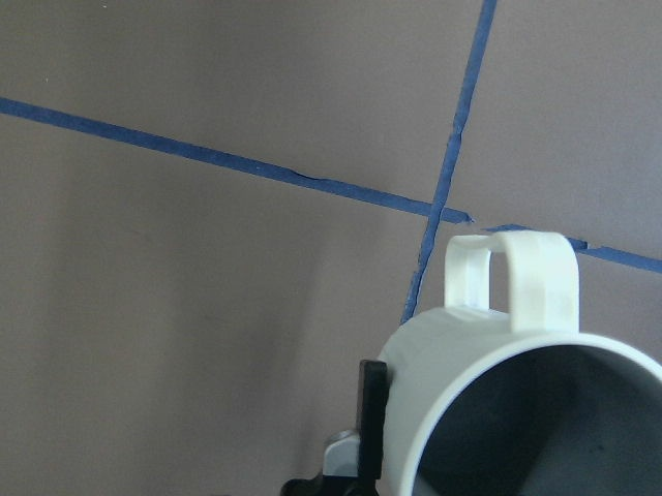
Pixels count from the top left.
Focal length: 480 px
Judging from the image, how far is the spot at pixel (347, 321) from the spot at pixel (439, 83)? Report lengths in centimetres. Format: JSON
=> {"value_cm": 18.6}
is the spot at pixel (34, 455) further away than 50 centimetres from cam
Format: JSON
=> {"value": false}
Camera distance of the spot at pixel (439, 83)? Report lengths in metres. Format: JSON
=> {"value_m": 0.343}
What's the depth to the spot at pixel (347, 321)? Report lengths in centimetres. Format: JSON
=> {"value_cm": 36.2}
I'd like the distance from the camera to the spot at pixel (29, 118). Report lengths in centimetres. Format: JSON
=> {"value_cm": 31.8}
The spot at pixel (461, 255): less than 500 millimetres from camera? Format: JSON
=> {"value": true}
